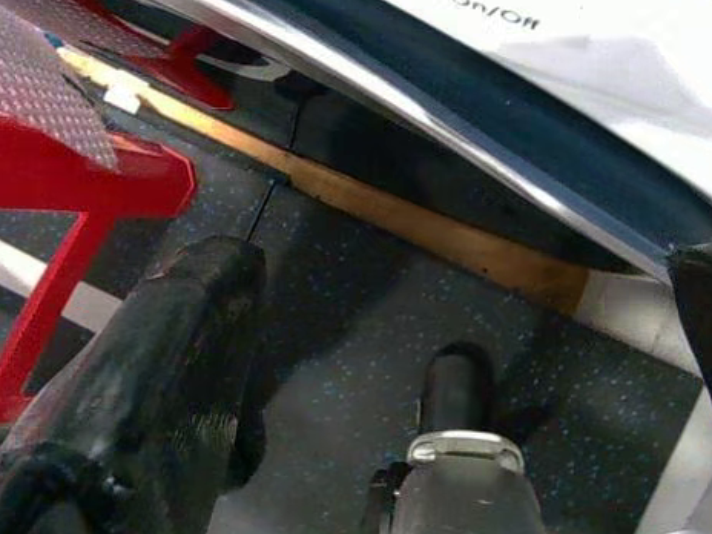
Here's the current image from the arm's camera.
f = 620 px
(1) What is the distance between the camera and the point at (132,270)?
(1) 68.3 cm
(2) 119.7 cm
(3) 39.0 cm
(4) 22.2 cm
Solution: (1)
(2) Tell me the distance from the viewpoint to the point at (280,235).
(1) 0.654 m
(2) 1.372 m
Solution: (1)
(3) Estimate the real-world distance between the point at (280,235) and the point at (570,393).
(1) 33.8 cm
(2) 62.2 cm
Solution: (1)
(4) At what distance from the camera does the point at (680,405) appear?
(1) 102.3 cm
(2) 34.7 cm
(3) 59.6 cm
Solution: (3)
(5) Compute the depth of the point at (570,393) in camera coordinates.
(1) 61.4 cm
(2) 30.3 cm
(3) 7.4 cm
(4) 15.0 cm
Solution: (1)
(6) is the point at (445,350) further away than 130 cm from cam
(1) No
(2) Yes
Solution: (1)
